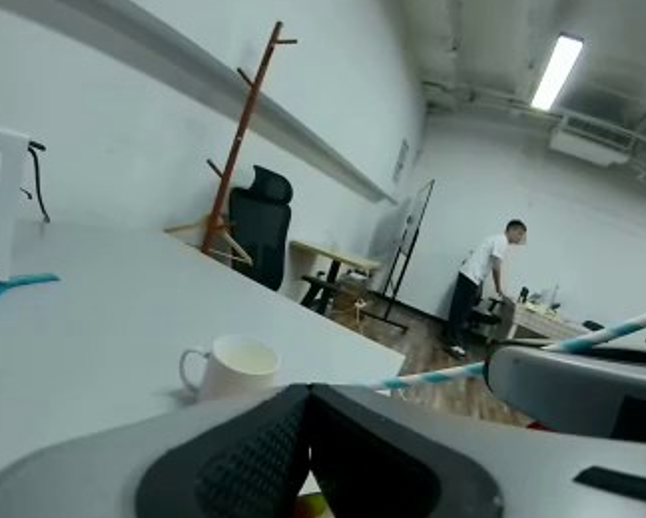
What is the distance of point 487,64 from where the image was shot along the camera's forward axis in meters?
2.855

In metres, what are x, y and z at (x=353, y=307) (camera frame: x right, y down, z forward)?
(0.346, 0.547, 3.345)

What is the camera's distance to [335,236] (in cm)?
305.4

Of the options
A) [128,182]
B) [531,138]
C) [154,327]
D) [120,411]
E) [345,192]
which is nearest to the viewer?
[120,411]

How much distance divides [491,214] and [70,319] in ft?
14.870

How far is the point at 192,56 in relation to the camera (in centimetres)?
100.5

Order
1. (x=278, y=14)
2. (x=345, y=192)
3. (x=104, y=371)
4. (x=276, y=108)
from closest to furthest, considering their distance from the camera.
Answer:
(x=104, y=371), (x=278, y=14), (x=276, y=108), (x=345, y=192)

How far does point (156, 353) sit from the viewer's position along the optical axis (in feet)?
1.321

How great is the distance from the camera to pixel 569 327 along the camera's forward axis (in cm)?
268.3

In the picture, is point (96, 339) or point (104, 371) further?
point (96, 339)

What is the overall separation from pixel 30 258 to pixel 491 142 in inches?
191.81

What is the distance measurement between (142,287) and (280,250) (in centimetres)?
118.9

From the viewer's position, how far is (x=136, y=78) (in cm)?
88.1

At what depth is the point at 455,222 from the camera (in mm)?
4102

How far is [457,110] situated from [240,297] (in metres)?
4.525

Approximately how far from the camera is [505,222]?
383.5 centimetres

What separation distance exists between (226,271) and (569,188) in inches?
181.62

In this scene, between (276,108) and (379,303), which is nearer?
(276,108)

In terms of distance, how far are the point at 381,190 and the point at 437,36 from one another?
5.836 feet

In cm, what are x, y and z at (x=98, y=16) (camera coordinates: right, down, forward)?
(-72.9, -79.2, 65.9)

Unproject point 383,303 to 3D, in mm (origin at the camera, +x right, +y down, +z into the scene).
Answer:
(834, 618, 4092)

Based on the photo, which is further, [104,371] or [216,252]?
[216,252]

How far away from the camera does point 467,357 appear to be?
10.095ft
